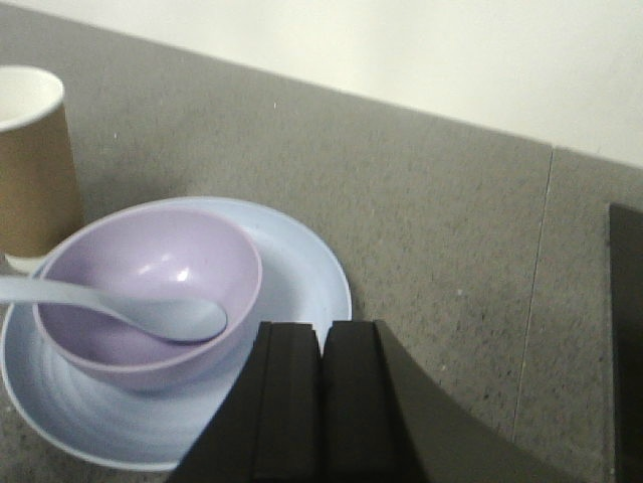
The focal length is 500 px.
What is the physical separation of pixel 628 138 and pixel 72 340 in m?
0.58

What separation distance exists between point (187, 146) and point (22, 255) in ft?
0.69

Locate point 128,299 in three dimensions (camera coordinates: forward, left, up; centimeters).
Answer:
(32.2, 12.4, -4.7)

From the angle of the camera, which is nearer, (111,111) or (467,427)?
(467,427)

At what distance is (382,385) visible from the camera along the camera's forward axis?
0.09m

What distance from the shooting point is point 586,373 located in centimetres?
35.0

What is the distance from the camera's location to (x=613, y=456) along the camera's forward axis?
0.31 metres

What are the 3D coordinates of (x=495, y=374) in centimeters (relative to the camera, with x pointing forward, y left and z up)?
(34.3, -11.9, -10.2)

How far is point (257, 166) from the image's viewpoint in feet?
1.70

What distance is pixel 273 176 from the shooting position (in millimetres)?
504

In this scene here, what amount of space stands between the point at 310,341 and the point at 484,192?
44.5 centimetres

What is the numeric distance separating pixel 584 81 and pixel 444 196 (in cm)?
21.2

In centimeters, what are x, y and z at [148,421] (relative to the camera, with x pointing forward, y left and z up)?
(29.2, 10.0, -11.3)

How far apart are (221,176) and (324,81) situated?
0.25m

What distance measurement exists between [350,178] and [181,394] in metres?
0.28

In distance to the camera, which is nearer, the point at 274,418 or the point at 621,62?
the point at 274,418

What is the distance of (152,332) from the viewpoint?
1.056ft

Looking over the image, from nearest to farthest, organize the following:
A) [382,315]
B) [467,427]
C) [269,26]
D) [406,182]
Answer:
1. [467,427]
2. [382,315]
3. [406,182]
4. [269,26]

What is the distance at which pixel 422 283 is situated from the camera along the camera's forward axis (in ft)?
1.32

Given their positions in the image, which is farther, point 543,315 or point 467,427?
point 543,315

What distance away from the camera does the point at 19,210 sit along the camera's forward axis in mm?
347

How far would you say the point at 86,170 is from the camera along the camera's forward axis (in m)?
0.49

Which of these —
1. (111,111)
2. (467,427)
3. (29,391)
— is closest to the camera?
(467,427)
